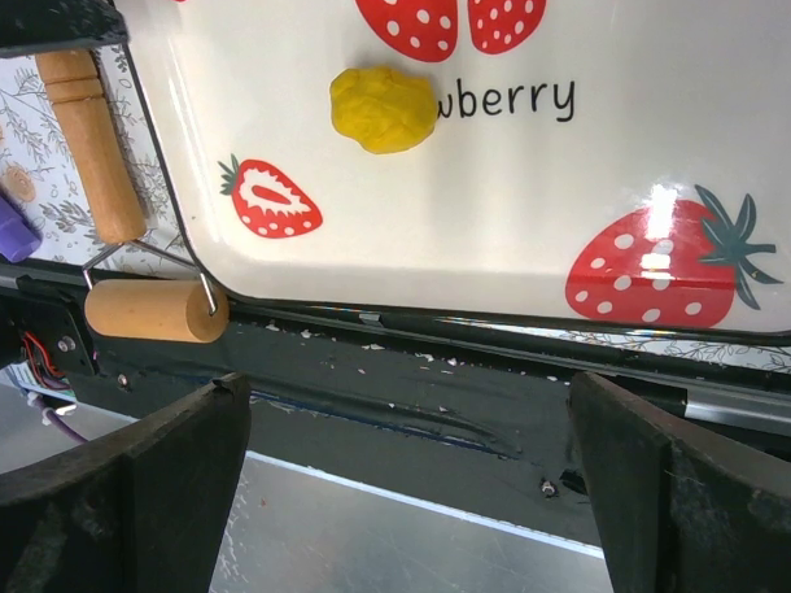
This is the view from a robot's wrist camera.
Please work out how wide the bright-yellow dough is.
0.047 metres
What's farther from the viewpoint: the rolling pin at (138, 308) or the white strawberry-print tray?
The rolling pin
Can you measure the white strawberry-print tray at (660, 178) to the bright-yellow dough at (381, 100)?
0.122 metres
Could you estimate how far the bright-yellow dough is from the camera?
0.240 metres
